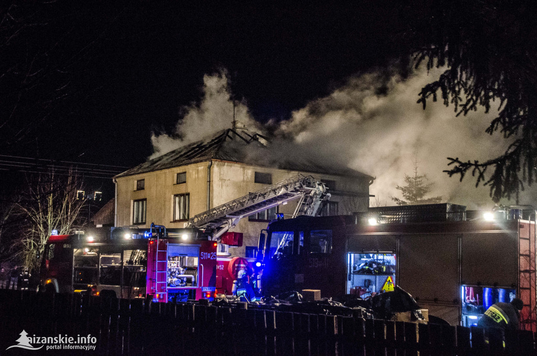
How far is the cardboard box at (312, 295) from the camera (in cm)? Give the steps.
Opposite edges: (301, 293), (320, 293)
Actual size ≈ 37.8 cm
Apparent size = 320 − 301 = 19 px
Focal length ≈ 530 px
Depth = focal length × actual size ÷ apparent size = 530 × 37.8 ÷ 19 = 1054.4 cm
